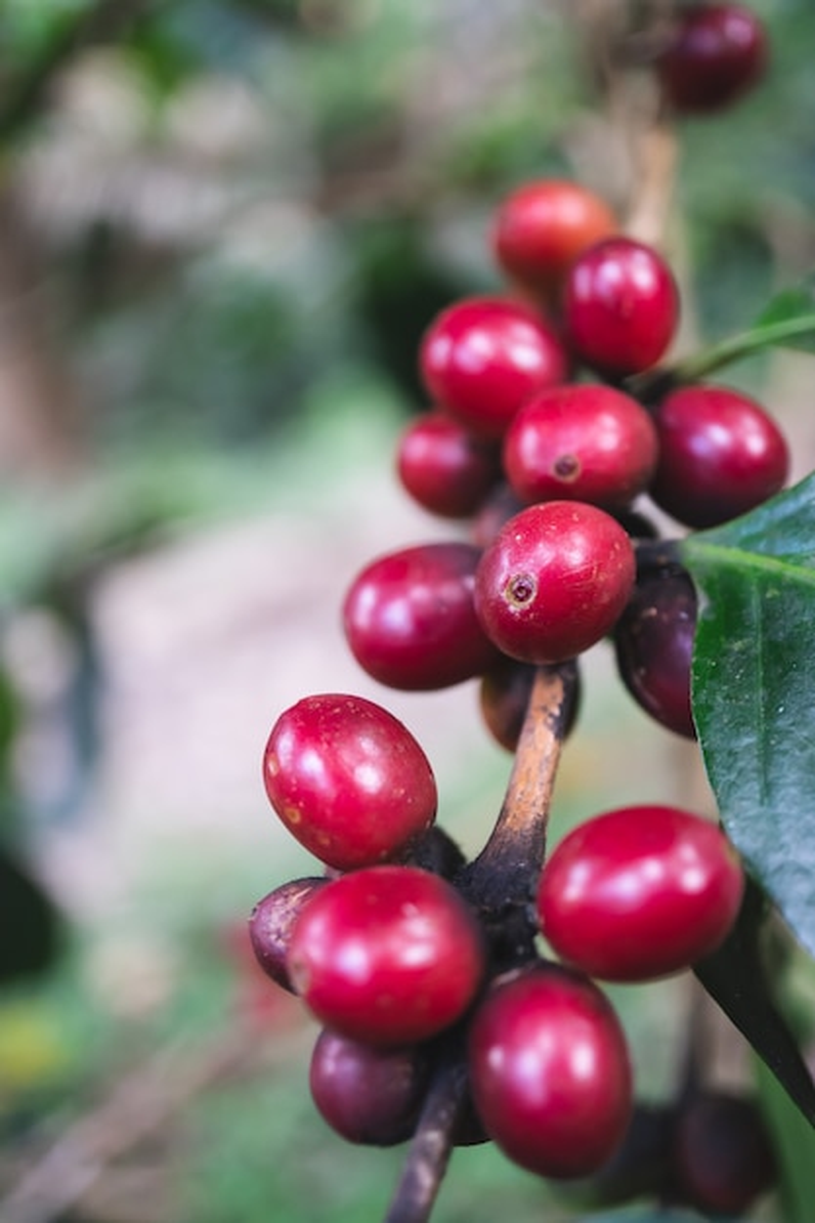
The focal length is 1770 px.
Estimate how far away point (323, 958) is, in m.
0.132
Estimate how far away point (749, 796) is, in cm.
15.2
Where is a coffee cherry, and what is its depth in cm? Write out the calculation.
Location: (550, 1071)
Edges: (528, 969), (571, 1177)
Size in the image = √((571 - 528)² + (1177 - 969)²) = 212 px
Real size ≈ 1.6 cm
Depth = focal length × real size / size in the image = 1770 × 1.6 / 212 = 13.4 cm
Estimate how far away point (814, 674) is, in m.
0.161
